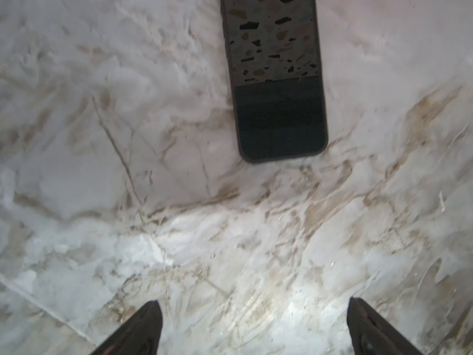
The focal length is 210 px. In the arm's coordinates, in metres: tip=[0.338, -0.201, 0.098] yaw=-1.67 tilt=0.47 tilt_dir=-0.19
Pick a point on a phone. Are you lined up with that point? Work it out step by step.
Phone: at (271, 30)
Spot straight below the gripper: (248, 256)
Offset right in the image: about 0.019 m
Offset up in the image: about 0.173 m
Image right, in the arm's axes = (cos(yaw), sin(yaw)) = (cos(-1.67), sin(-1.67)) = (-0.099, -0.995)
Image up, in the arm's axes = (-sin(yaw), cos(yaw)) = (0.995, -0.099)
Move = offset right * image right + offset up * image up = 0.019 * (-0.099, -0.995) + 0.173 * (0.995, -0.099) = (0.170, -0.036) m
New position = tip + move = (0.338, -0.201) + (0.170, -0.036) = (0.508, -0.237) m
Length of the move = sqrt(0.170^2 + (-0.036)^2) = 0.174 m
Lined up (within 0.02 m)? 0.174 >= 0.02, so no
